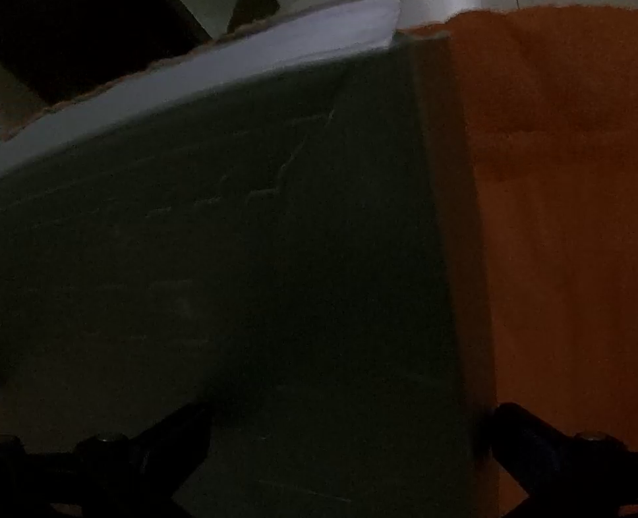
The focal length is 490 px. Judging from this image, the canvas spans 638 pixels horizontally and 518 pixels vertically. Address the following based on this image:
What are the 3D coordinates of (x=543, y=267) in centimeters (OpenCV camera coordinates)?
(14.5, 0.4, 29.6)

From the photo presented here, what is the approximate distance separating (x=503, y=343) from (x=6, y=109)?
1.578 metres

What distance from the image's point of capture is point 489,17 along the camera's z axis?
0.409 metres

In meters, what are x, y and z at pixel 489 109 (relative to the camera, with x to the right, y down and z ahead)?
(0.135, -0.123, 0.369)

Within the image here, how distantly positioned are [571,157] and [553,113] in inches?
1.81

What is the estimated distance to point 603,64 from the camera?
335 mm

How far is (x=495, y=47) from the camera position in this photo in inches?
15.41

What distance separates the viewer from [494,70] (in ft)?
1.255

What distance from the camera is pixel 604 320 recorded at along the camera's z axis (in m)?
0.261

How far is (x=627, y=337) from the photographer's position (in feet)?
0.818

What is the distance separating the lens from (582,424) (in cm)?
24.2

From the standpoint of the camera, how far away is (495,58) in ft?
1.269

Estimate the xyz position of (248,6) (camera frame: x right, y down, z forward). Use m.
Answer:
(-0.250, -0.849, 1.486)

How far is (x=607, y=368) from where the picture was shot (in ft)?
0.815

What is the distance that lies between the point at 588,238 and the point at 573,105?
0.390ft

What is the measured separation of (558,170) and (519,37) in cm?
15.1
